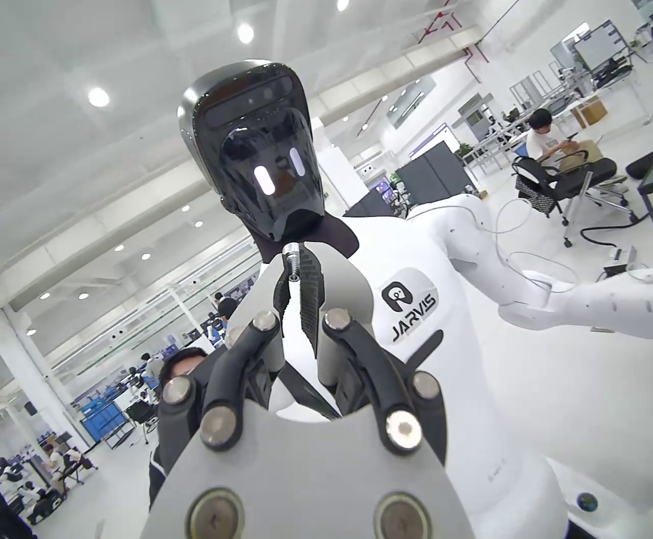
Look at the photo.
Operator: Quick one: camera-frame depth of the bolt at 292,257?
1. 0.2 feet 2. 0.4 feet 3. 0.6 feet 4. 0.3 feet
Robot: 2
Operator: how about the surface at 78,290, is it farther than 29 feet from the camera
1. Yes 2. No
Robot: 2
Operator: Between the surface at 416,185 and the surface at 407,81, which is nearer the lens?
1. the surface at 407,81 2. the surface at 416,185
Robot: 2
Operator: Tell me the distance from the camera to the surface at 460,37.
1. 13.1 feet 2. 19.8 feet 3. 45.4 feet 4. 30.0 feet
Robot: 1
